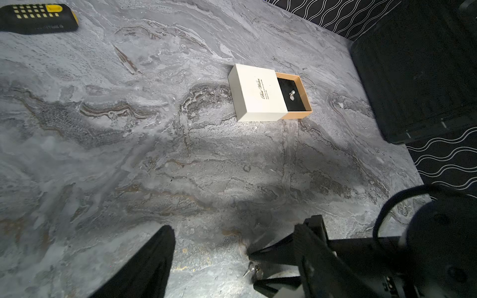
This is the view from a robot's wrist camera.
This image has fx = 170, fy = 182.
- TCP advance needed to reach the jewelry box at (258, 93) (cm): 23.8
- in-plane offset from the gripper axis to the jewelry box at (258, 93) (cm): right by 4.1, up by 2.5
